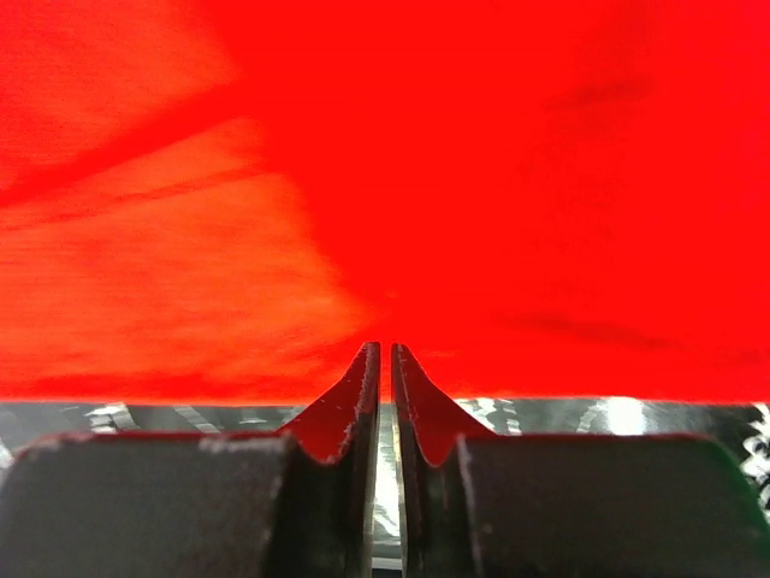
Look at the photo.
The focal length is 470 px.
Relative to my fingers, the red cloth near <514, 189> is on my right.
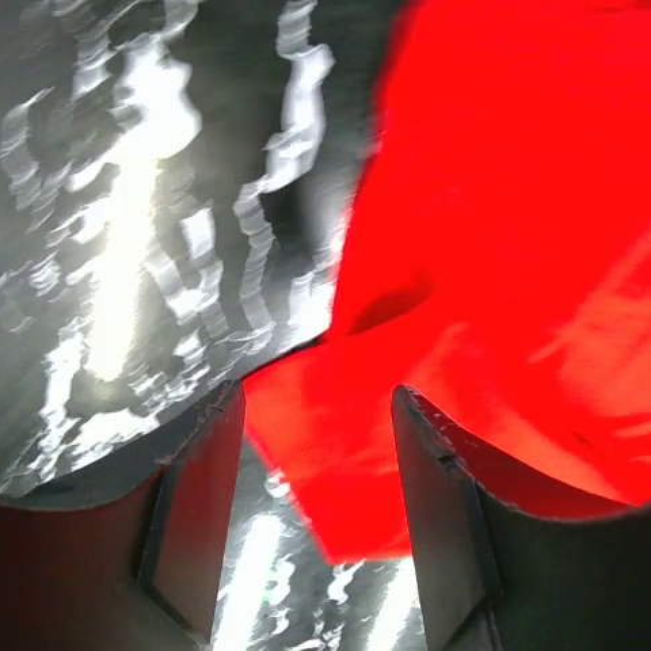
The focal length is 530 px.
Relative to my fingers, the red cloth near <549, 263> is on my right.
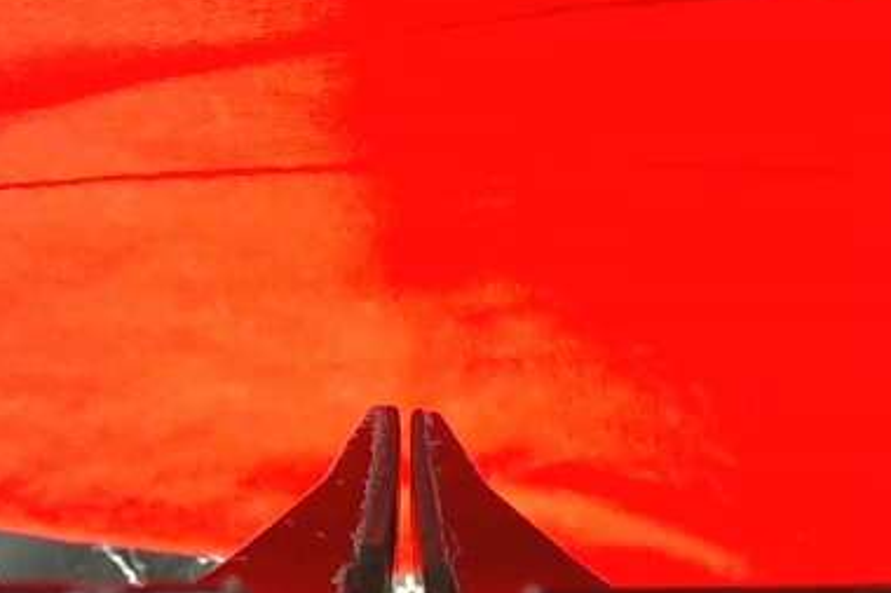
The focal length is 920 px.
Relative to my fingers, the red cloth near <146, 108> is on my left.
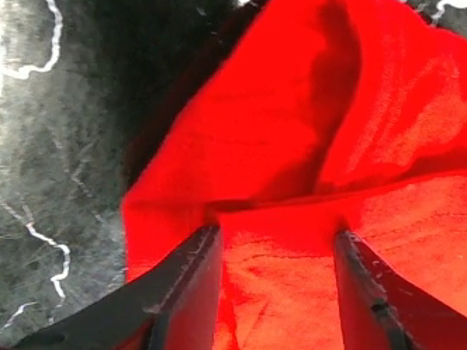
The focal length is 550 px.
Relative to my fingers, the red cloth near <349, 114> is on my right.
